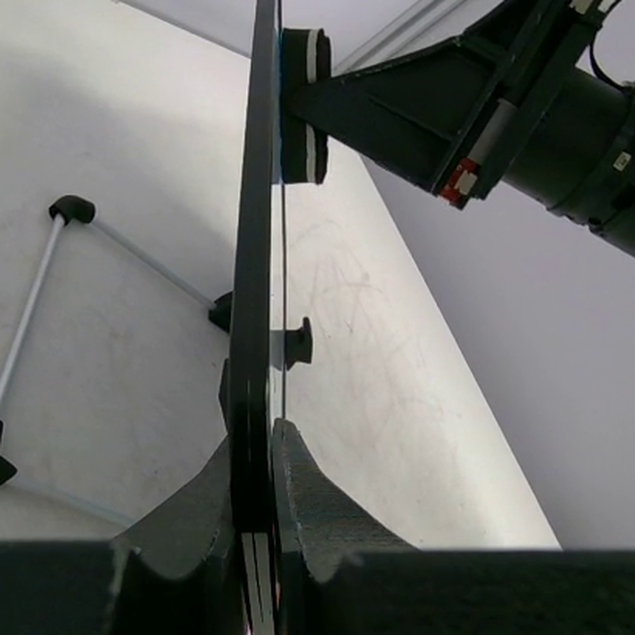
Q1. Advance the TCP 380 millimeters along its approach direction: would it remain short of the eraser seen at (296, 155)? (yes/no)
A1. no

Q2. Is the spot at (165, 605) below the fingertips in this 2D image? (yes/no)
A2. Yes.

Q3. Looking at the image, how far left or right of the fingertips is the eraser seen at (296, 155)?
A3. Best guess: 16 millimeters right.

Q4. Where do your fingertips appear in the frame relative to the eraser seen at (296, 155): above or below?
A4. In the frame, the fingertips are below the eraser seen at (296, 155).

